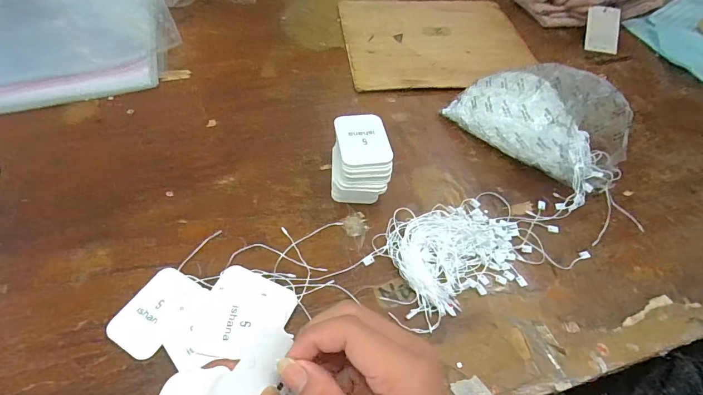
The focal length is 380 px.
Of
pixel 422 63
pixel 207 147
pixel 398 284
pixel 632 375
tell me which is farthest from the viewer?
pixel 632 375

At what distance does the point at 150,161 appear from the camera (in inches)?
16.44

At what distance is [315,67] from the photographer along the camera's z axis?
545 mm

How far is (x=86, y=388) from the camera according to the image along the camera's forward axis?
285 mm

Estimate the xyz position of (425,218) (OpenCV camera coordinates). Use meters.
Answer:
(0.073, 0.021, 0.374)

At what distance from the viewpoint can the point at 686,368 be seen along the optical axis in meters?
0.682

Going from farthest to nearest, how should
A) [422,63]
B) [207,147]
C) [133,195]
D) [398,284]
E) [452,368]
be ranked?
[422,63]
[207,147]
[133,195]
[398,284]
[452,368]

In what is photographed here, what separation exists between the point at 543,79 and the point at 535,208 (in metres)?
0.136

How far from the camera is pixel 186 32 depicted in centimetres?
57.5

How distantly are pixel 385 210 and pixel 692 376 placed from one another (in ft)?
2.314

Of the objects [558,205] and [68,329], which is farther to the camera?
[558,205]

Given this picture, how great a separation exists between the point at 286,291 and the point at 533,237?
251 millimetres

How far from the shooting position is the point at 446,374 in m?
0.304

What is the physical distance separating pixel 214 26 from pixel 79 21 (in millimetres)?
324

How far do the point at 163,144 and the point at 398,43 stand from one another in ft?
1.207

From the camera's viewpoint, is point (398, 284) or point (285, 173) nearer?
point (398, 284)

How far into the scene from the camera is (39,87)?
48.4 cm

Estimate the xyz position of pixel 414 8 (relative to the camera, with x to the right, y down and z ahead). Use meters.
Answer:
(0.108, -0.326, 0.654)

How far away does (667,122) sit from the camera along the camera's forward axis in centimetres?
52.0

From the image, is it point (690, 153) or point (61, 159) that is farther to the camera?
point (690, 153)

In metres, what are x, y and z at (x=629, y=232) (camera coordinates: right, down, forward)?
(0.290, 0.037, 0.396)

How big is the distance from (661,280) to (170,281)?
0.460 metres

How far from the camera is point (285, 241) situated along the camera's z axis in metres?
0.367
